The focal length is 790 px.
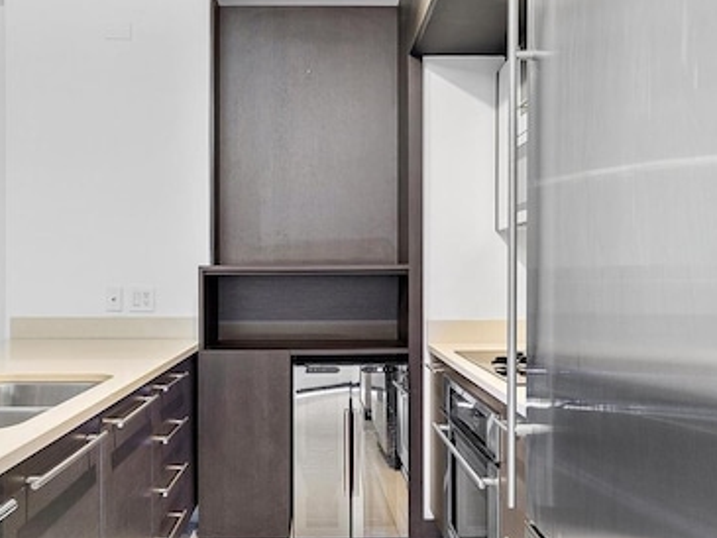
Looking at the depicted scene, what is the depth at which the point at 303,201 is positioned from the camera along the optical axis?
3.74 metres

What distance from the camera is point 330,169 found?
376 centimetres

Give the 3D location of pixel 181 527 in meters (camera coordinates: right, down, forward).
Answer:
(-0.68, 0.99, 2.97)

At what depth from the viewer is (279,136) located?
147 inches

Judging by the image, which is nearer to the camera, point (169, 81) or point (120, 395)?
point (120, 395)

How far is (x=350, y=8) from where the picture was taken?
12.3ft

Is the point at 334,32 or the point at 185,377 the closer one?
the point at 185,377

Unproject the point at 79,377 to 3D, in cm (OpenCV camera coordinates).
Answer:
(-82, 32, 227)

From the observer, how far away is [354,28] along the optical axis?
12.3 ft

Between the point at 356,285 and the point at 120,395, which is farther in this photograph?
the point at 356,285

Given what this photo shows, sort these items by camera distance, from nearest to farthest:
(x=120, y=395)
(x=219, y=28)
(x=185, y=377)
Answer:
(x=120, y=395), (x=185, y=377), (x=219, y=28)

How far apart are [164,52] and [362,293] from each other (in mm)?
1420

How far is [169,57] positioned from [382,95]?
1.00 metres

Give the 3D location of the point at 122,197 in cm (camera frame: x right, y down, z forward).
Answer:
(-104, -32, 345)

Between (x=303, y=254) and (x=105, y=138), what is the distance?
104 centimetres

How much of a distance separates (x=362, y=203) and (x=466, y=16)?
121cm

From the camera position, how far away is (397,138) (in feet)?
12.3

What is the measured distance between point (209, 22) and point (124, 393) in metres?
2.04

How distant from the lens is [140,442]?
2.25m

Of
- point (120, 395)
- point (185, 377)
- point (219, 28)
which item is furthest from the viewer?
point (219, 28)

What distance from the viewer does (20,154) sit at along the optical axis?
11.2 feet

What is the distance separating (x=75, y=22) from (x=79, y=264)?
106 cm

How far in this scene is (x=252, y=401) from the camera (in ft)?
10.6
